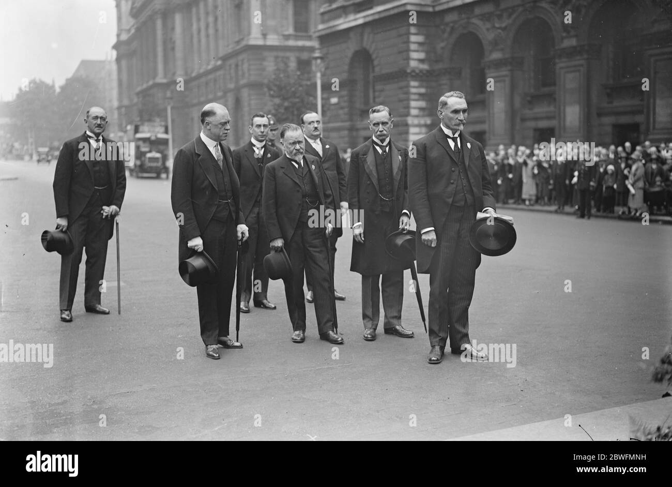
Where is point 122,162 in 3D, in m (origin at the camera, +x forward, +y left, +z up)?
(9.38, 2.42, 0.92)

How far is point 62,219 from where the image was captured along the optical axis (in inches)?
353

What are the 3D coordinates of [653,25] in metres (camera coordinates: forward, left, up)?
(25.66, -9.85, 6.78)

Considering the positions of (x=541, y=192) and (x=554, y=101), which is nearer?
(x=541, y=192)

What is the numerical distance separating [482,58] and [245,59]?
110 ft

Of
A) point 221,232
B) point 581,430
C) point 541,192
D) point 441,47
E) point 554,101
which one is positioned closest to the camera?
point 581,430

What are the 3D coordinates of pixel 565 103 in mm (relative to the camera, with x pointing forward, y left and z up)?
(30047, -8356, 5085)

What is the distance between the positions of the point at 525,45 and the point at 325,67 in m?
15.1

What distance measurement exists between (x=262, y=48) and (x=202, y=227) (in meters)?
59.3

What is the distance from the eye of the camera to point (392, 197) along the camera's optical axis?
8227mm

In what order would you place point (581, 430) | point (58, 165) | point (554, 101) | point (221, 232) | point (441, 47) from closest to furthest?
point (581, 430)
point (221, 232)
point (58, 165)
point (554, 101)
point (441, 47)

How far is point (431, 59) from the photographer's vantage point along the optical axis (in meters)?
37.8

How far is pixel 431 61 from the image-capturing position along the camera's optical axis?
37.8 metres

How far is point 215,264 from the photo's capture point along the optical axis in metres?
7.18

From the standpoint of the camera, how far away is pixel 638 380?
6.27 meters

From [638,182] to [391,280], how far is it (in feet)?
50.5

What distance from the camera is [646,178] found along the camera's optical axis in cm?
2138

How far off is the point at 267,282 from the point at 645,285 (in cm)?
499

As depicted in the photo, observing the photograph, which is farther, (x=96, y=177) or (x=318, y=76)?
(x=318, y=76)

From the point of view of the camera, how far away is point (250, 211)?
966cm

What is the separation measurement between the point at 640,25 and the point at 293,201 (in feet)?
74.4

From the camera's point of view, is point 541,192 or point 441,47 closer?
point 541,192

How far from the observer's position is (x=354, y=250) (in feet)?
27.1
